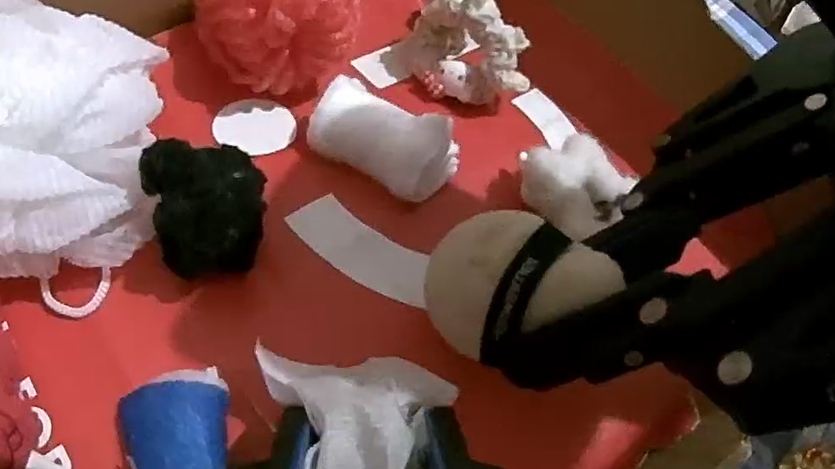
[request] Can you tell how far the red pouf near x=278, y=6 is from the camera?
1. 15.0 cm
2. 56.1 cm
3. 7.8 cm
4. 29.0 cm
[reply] 1
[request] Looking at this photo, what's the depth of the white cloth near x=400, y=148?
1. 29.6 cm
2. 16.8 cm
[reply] 2
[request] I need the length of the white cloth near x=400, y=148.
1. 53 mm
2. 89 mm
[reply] 1
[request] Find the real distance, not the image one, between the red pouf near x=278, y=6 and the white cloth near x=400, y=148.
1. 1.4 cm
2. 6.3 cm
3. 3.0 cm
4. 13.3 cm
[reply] 2
